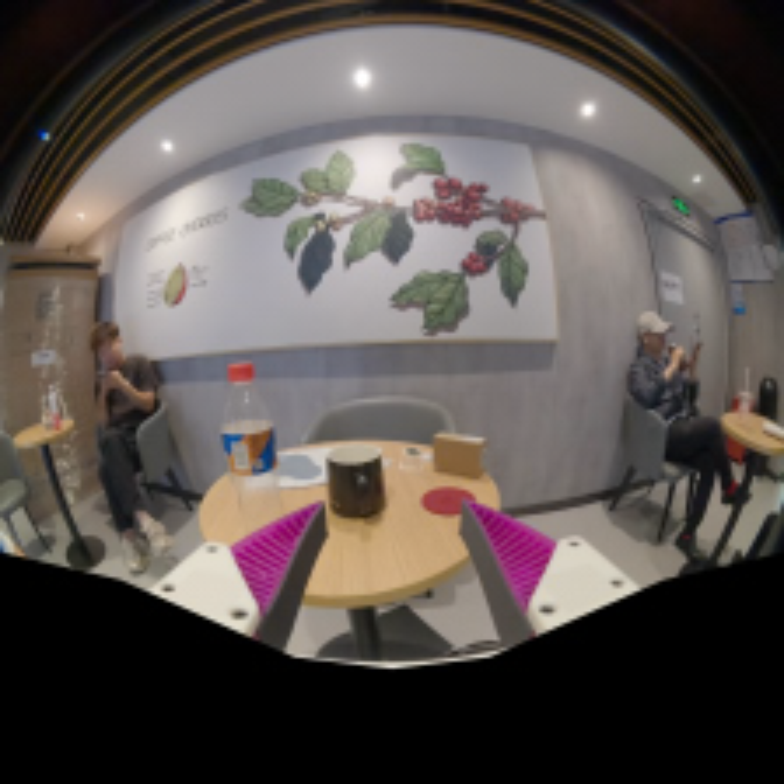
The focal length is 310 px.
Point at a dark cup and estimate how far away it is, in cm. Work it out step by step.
Position in the image: (355, 488)
Opposite edges: (330, 479), (383, 479)
Apparent size = 383 - 330 = 53 px
True size: about 8.0 cm
Depth = focal length * true size / apparent size = 310 * 8.0 / 53 = 46.8 cm
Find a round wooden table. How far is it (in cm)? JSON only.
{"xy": [351, 554], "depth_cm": 35.4}
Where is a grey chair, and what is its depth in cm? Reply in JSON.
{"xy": [379, 421], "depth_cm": 141.8}
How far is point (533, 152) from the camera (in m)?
1.248
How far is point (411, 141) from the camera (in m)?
1.269
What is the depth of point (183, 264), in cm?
145.1
